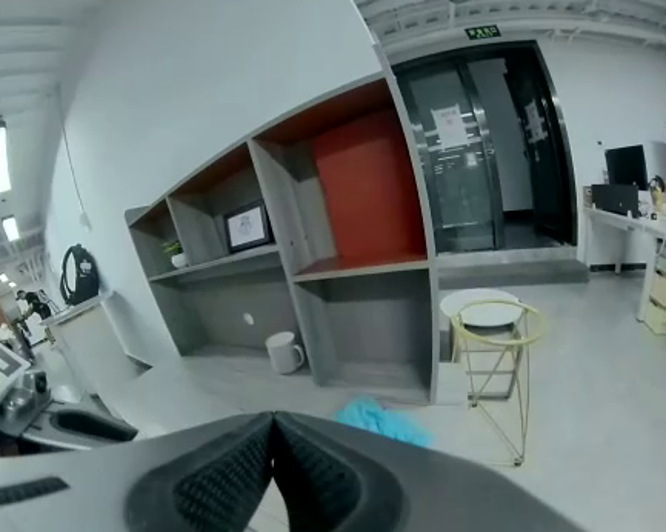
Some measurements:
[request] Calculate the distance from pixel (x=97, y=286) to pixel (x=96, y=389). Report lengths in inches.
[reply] about 36.3 in
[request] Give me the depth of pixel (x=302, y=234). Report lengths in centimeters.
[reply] about 51.0 cm
